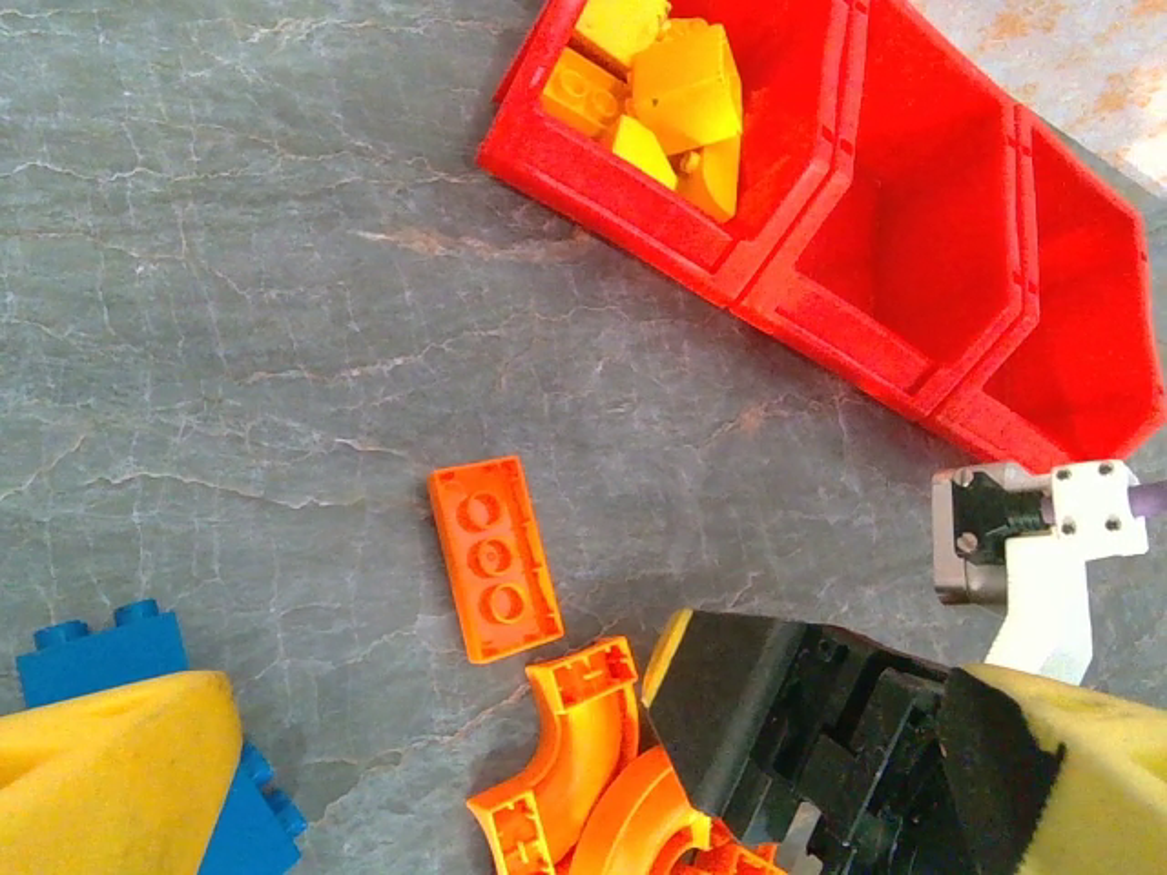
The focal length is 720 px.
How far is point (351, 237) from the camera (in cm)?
25.7
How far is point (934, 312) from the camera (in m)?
0.354
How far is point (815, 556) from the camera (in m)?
0.328
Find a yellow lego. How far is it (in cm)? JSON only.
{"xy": [686, 82], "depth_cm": 28.9}
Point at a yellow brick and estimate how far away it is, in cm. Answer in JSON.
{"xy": [629, 141], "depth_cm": 29.1}
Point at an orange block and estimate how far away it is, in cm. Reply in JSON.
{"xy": [484, 514], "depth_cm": 24.5}
